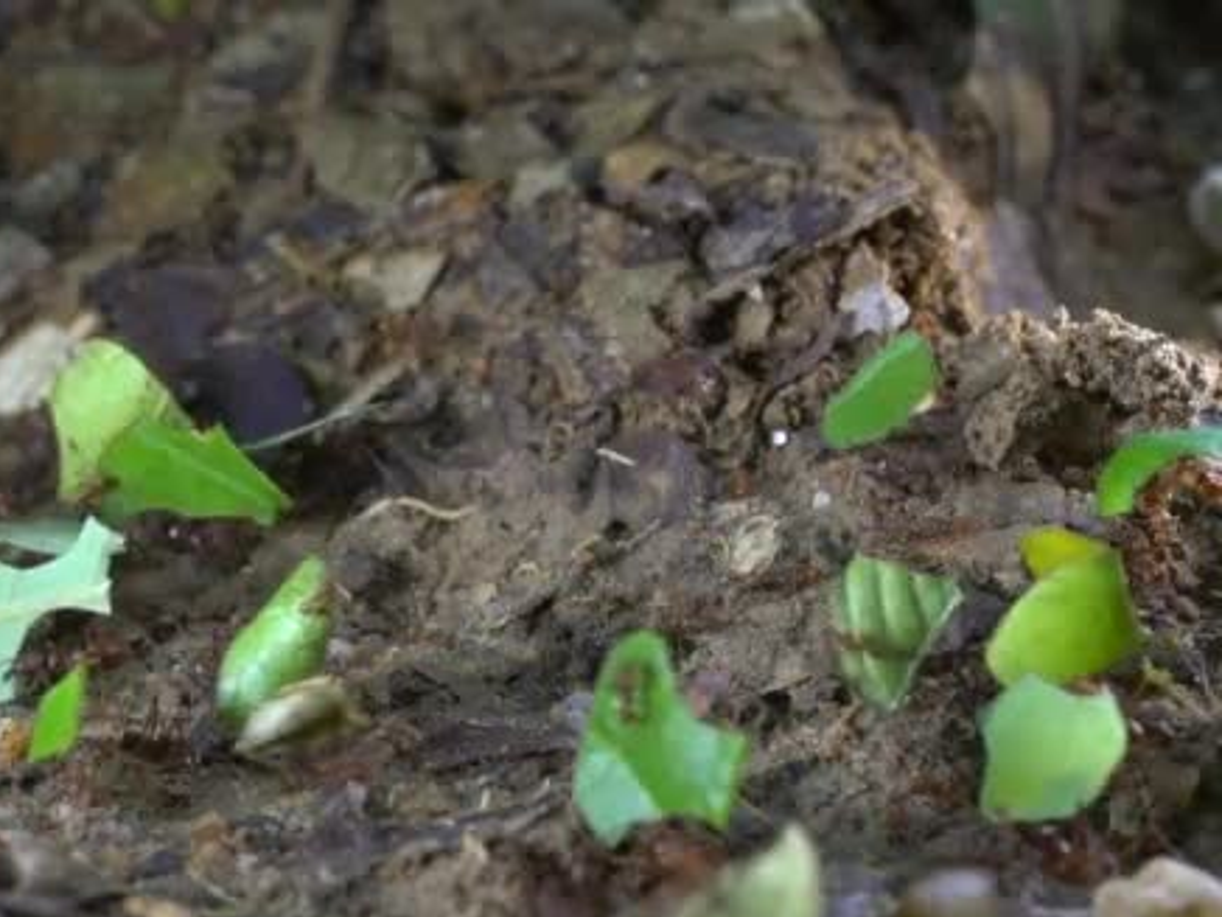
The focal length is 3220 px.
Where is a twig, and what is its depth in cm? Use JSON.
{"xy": [340, 408], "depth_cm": 30.8}
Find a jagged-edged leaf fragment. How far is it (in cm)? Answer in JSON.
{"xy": [651, 747], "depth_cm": 23.7}
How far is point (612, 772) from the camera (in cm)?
23.9
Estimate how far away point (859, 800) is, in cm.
24.8
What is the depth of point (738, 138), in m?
0.321
